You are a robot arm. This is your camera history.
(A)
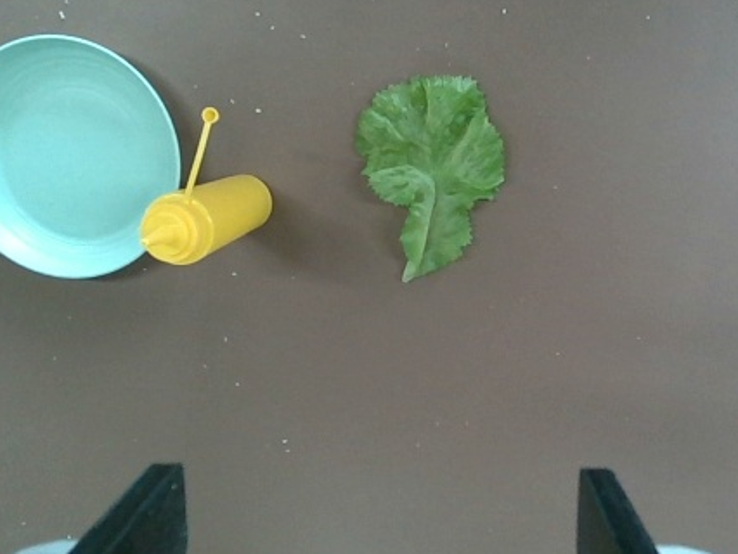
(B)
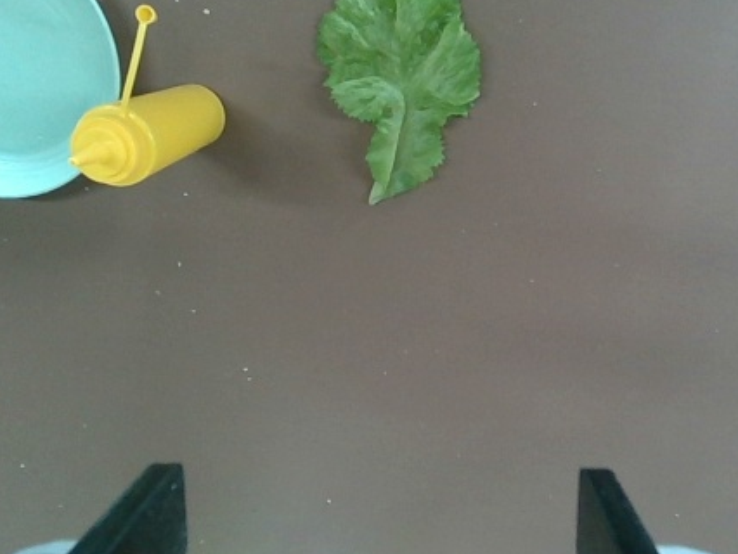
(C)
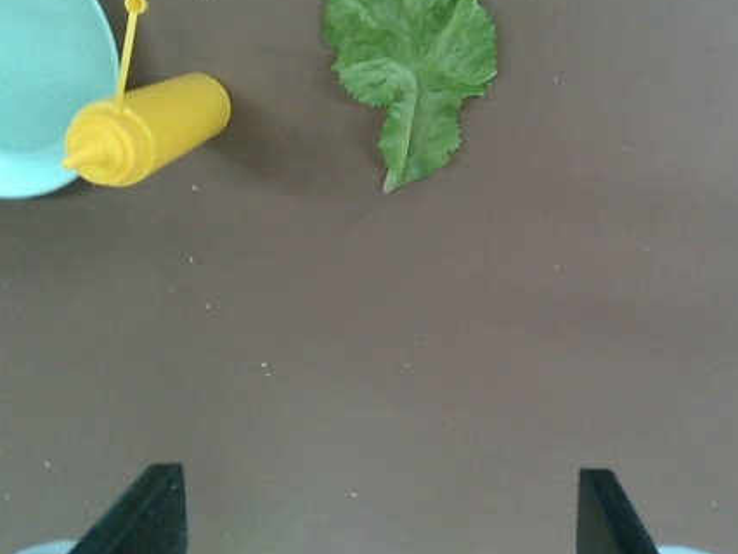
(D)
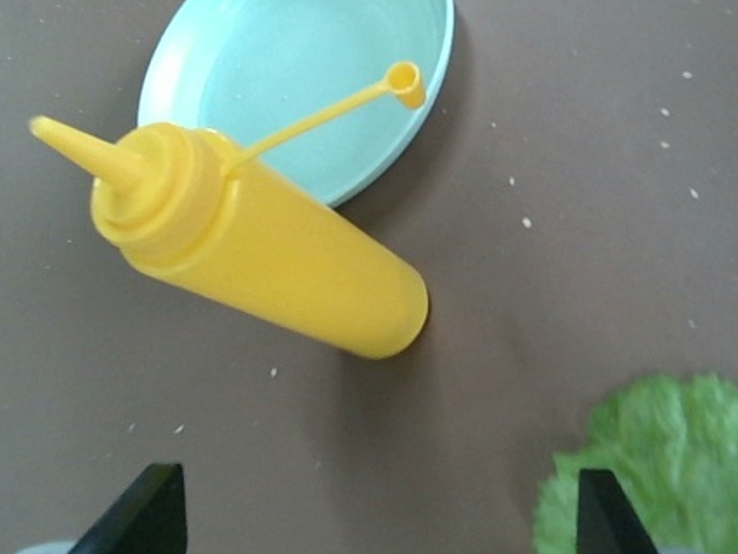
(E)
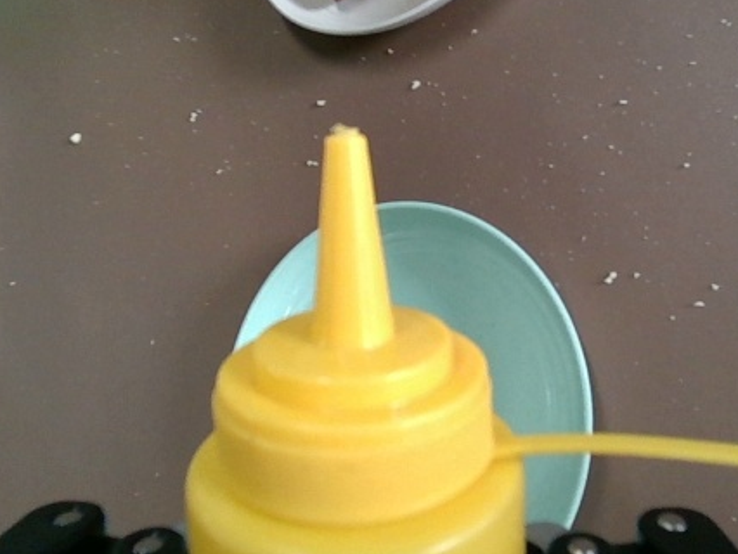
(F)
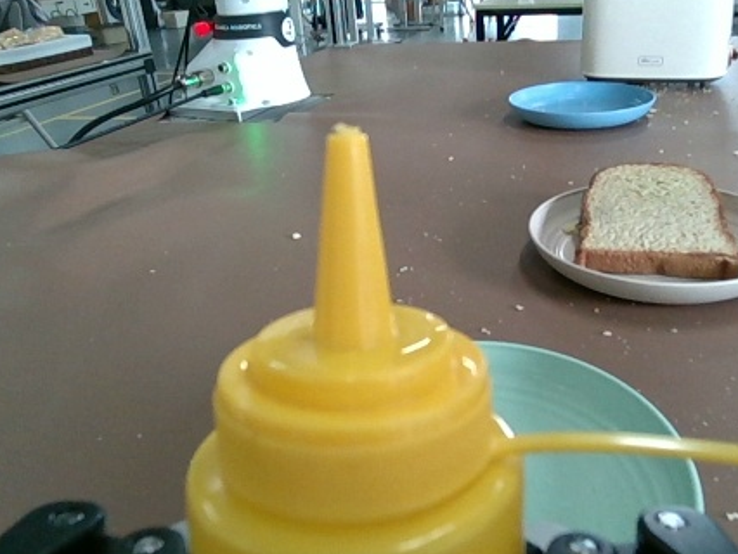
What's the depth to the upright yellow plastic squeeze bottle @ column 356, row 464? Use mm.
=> 84mm
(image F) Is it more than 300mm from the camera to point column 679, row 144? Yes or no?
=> yes
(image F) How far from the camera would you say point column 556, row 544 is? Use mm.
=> 107mm
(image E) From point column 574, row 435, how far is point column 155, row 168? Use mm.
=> 338mm
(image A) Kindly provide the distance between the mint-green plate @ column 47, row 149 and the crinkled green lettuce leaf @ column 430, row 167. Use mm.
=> 325mm
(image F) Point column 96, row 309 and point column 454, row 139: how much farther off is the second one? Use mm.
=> 327mm
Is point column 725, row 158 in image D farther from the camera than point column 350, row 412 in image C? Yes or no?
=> no
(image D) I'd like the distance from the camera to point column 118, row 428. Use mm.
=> 372mm
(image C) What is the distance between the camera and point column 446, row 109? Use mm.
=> 474mm
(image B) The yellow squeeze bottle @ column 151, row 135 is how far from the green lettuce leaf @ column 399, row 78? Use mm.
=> 188mm
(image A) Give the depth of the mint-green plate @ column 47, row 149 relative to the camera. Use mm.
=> 586mm
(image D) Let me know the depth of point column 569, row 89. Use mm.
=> 304mm
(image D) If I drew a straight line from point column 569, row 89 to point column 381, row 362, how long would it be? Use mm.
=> 155mm
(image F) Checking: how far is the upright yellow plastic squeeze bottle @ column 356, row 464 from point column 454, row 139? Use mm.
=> 800mm
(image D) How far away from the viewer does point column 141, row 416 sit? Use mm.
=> 368mm
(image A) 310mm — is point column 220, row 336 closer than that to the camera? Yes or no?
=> no
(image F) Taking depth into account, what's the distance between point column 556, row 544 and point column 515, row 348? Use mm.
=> 264mm
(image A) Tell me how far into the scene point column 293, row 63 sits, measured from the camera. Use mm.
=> 546mm
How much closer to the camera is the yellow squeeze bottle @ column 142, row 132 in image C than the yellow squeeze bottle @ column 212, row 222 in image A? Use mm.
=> 73mm
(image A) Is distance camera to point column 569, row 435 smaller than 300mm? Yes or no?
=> no
